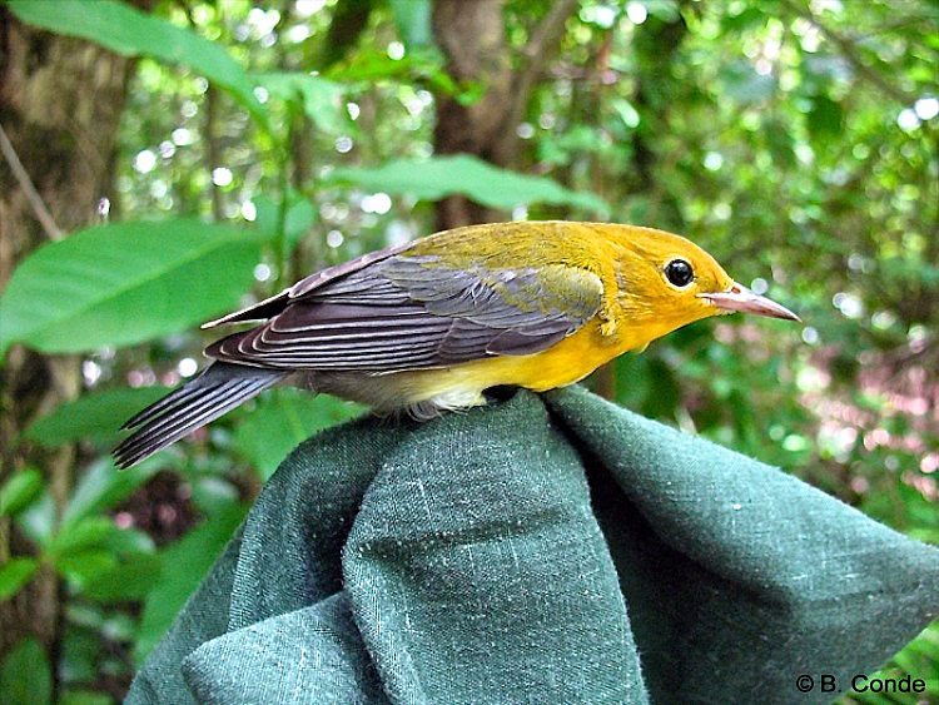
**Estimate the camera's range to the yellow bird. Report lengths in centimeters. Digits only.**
23.2

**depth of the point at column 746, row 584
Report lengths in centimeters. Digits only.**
21.0

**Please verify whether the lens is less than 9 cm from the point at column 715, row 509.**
nope

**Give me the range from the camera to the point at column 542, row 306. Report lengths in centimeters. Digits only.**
23.5

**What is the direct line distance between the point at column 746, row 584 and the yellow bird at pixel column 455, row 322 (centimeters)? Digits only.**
6.9

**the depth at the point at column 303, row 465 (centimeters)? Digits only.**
20.8

